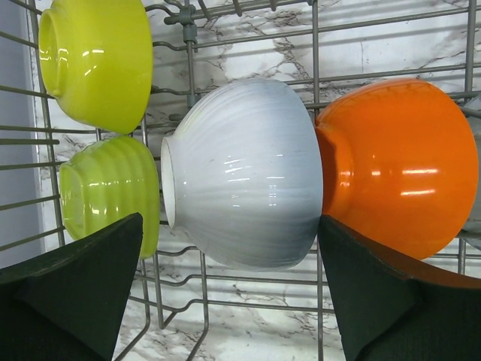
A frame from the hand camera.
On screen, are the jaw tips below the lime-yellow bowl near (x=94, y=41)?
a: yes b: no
a
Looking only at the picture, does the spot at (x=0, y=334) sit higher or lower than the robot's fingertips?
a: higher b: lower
b
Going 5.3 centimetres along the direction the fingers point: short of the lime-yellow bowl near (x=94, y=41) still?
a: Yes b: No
a
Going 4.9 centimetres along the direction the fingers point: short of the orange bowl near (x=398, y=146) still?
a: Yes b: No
b
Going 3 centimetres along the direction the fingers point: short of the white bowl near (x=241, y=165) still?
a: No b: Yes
a
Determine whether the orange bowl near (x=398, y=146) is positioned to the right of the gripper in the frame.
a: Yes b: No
a
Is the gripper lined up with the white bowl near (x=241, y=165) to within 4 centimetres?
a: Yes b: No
a
